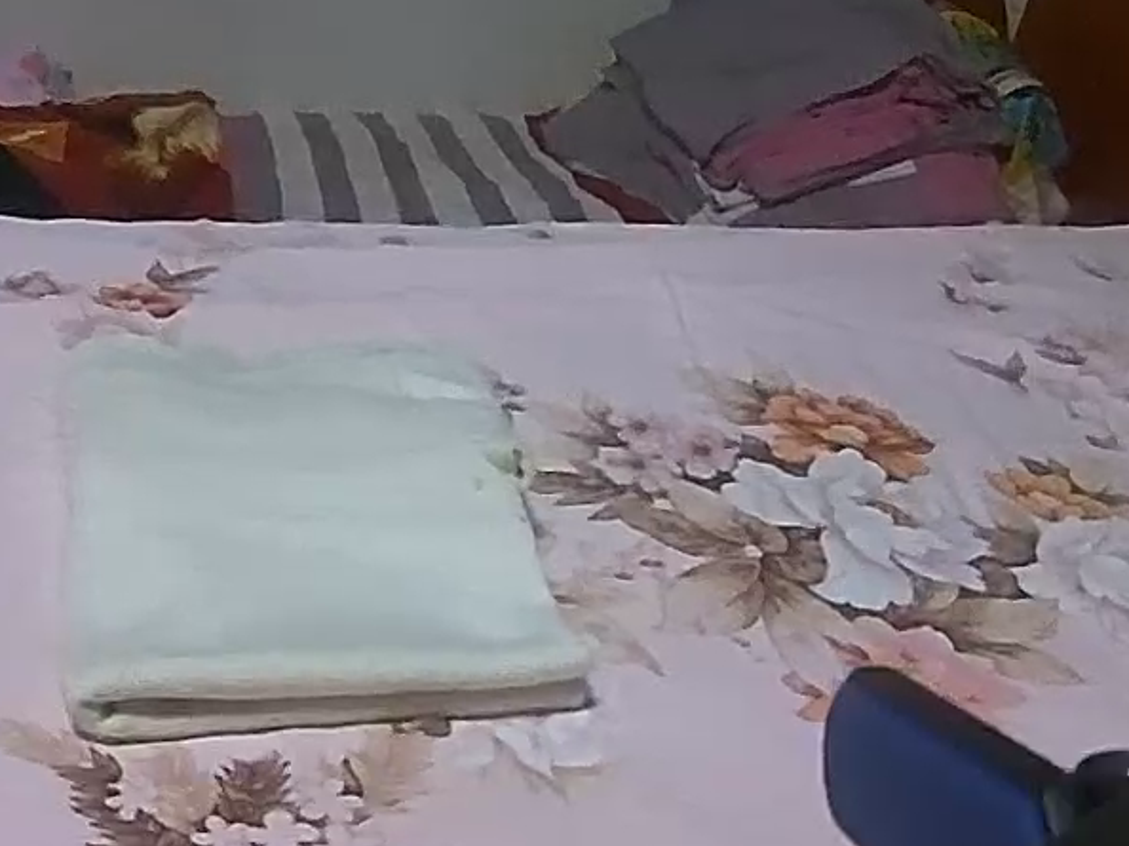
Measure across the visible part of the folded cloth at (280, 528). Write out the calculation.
Physical span ~ 16.9 cm
Edge pixels: (62, 542), (527, 514)
Span in pixels = sqrt((527 - 62)**2 + (542 - 514)**2) = 466 px
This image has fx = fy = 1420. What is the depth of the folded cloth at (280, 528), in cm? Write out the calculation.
Distance from the camera = focal length * physical span / span in pixels = 1420 * 16.9 / 466 = 51.5 cm
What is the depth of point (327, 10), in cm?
229.5
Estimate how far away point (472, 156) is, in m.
2.119
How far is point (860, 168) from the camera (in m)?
1.765
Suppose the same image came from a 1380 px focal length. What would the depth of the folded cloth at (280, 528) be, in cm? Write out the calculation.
Distance from the camera = focal length * physical span / span in pixels = 1380 * 16.9 / 466 = 50.0 cm
